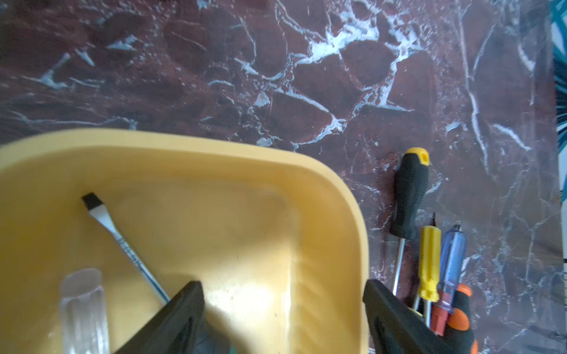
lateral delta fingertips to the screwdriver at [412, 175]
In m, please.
Around 0.128 m right.

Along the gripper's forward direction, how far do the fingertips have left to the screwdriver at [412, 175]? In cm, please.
That'd be 11.4 cm.

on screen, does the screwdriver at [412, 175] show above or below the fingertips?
In the photo, the screwdriver at [412, 175] is above the fingertips.

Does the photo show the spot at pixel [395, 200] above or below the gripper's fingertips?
In the photo, the spot at pixel [395, 200] is above the gripper's fingertips.

